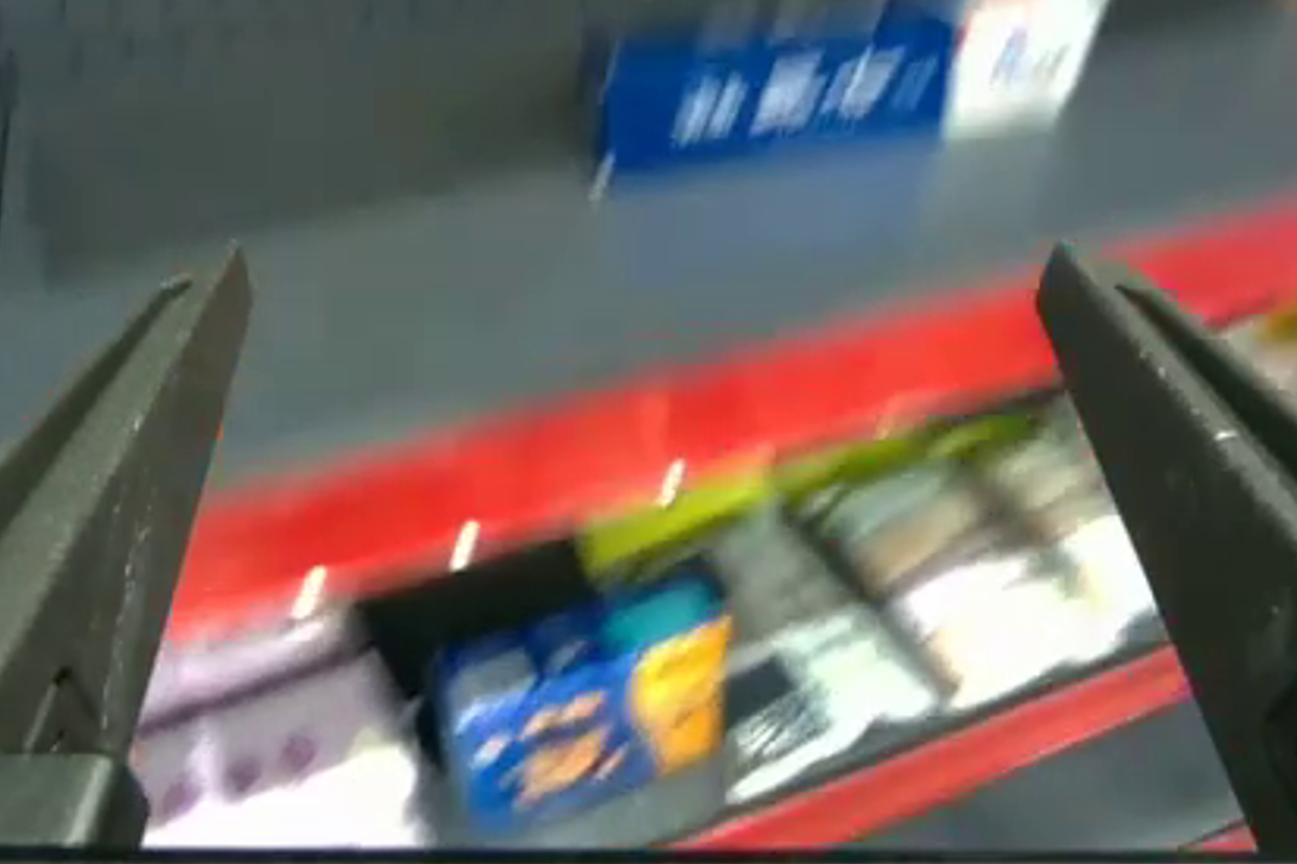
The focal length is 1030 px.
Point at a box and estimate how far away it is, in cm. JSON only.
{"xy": [579, 711], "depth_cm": 58.3}
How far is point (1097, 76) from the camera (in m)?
0.52
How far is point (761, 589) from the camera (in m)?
0.73
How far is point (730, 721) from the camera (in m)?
0.67
